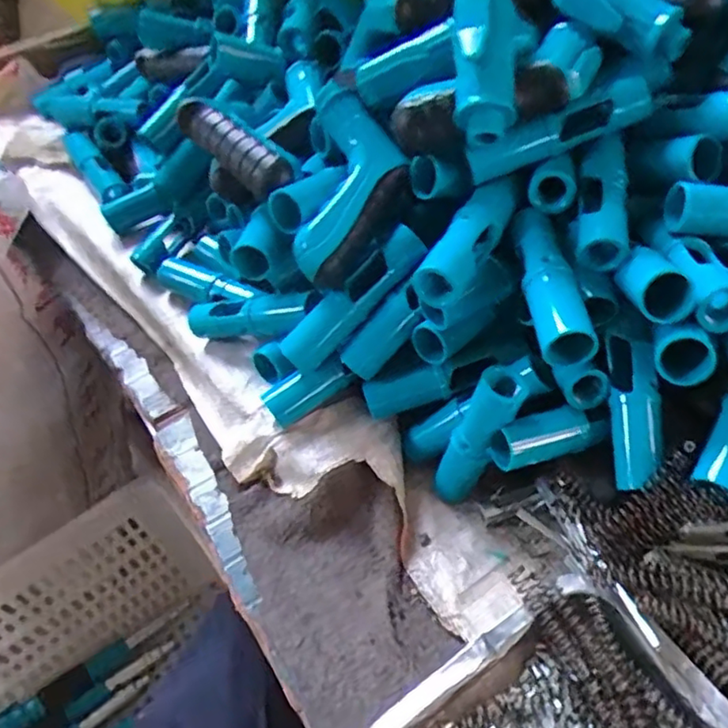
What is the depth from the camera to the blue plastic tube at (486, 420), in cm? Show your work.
Opposite edges: (521, 360), (440, 497)
Actual size across the line of sight ≈ 10.5 cm
Apparent size = √((521 - 440)² + (497 - 360)²) = 159 px
Focal length ≈ 620 px
Depth = focal length · actual size / apparent size = 620 · 10.5 / 159 = 40.9 cm
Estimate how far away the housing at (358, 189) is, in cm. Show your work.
Opposite edges: (354, 91), (320, 285)
Actual size across the line of sight ≈ 13.7 cm
Apparent size = √((354 - 320)² + (285 - 91)²) = 197 px
Depth = focal length · actual size / apparent size = 620 · 13.7 / 197 = 43.1 cm
